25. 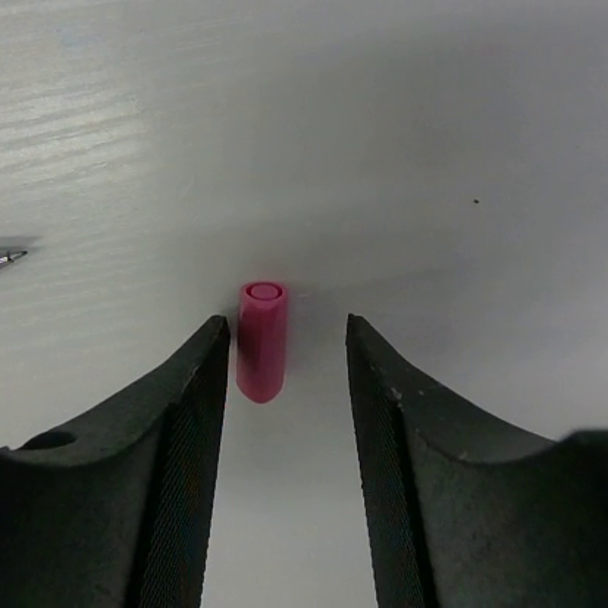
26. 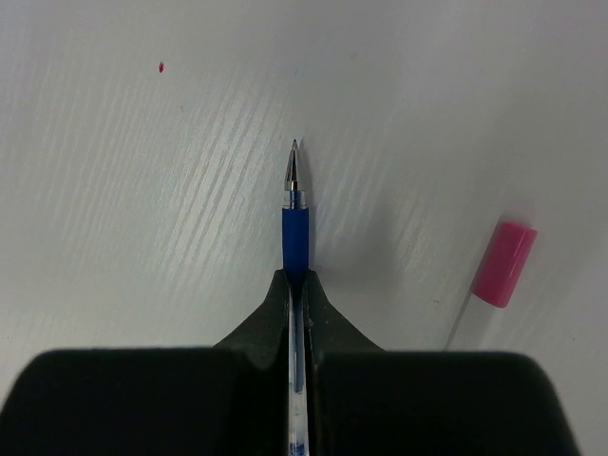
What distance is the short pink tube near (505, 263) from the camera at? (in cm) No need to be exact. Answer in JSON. {"result_cm": 14}
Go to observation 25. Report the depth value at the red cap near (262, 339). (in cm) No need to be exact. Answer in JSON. {"result_cm": 15}
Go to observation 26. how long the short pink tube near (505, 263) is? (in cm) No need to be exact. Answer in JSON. {"result_cm": 3}
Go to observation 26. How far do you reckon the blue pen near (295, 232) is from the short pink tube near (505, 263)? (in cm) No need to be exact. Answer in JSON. {"result_cm": 8}
